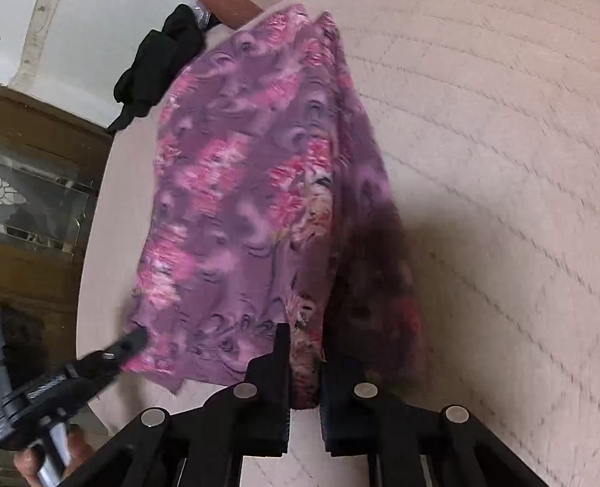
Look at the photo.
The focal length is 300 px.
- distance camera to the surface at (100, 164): 1.04 meters
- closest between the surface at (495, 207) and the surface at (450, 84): the surface at (495, 207)
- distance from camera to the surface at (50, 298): 0.81 meters
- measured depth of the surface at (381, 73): 0.19 meters
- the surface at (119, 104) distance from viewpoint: 1.04 meters
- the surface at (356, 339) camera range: 0.13 meters
